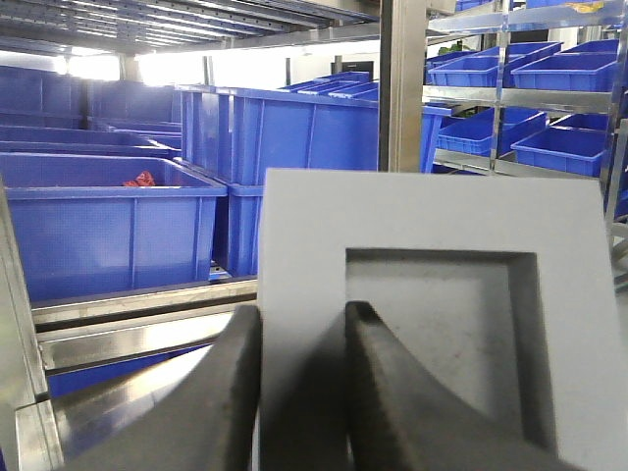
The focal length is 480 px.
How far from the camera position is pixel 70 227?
26.76 inches

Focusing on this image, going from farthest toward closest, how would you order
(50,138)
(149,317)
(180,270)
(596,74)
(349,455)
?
(596,74) → (50,138) → (180,270) → (149,317) → (349,455)

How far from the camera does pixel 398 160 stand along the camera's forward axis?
844 mm

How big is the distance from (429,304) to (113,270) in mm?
694

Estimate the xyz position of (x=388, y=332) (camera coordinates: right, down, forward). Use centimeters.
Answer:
(1.7, 2.4, 9.8)

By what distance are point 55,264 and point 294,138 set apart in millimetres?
419

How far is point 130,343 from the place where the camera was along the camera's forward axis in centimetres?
67.6

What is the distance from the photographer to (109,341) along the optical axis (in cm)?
65.8

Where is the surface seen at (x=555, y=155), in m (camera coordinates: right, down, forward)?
(1.336, -0.306, 2.594)

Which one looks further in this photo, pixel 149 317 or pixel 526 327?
pixel 149 317

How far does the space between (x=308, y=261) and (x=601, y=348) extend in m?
0.068

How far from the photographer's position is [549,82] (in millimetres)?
2538

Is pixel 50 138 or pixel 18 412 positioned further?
pixel 50 138

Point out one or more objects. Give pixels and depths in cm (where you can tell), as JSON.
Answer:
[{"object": "shelves", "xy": [549, 99]}, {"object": "blue bin", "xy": [109, 226], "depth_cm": 71.0}]

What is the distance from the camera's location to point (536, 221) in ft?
0.375

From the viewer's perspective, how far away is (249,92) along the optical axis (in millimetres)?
783

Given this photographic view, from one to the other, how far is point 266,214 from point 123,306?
64.6 centimetres

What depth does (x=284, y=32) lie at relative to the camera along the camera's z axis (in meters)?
1.363
